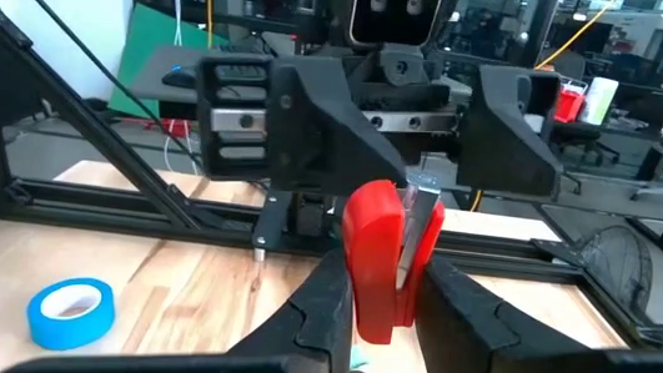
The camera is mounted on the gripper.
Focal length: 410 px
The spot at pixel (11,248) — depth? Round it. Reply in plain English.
Its depth is about 43 cm.
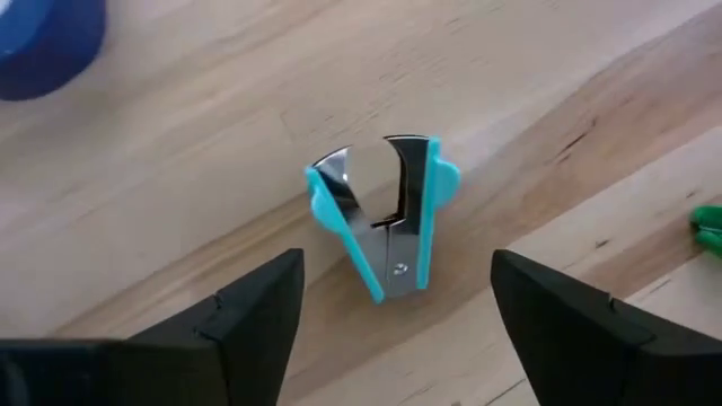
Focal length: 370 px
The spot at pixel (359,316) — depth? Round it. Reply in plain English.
Its depth is about 14 cm.
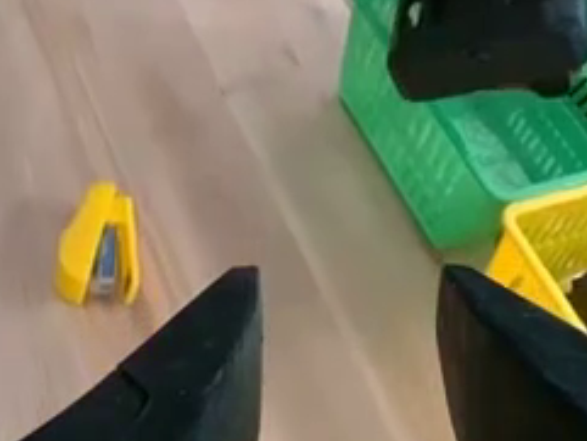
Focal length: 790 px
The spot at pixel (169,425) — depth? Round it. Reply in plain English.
Its depth is about 6 cm.
